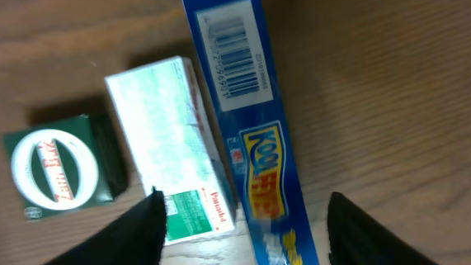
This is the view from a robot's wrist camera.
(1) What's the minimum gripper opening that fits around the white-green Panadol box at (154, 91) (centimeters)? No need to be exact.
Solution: 5 centimeters
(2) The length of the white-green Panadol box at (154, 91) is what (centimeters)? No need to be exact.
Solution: 12 centimeters
